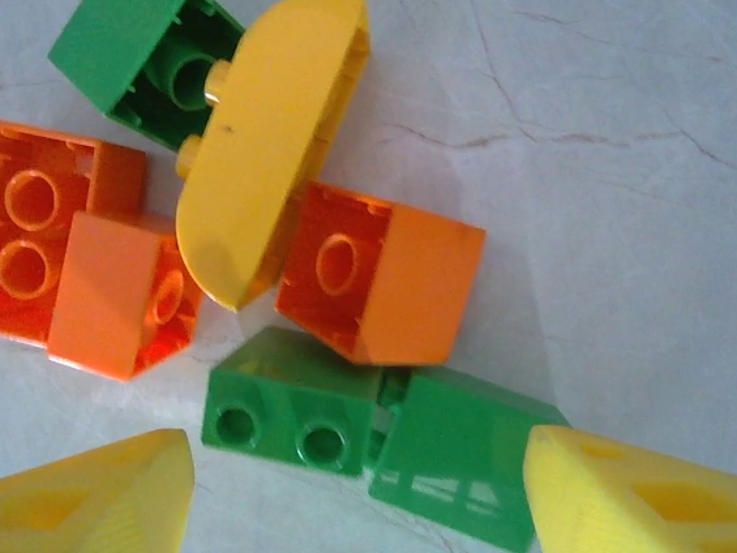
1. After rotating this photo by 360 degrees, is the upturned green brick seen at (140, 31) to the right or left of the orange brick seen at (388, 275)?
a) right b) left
b)
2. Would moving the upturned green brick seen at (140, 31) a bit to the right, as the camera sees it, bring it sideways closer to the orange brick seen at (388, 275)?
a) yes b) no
a)
